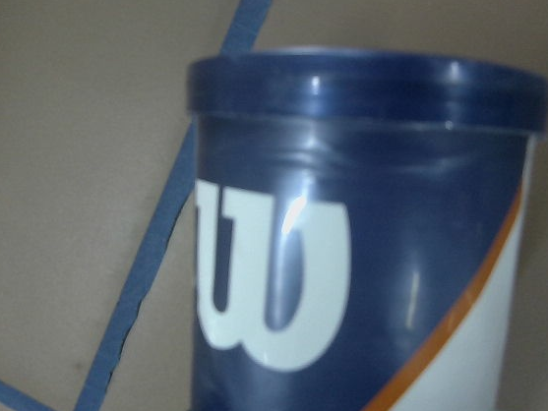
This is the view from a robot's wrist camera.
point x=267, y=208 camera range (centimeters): 9.5
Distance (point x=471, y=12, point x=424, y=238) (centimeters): 9.4
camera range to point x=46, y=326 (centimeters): 18.7
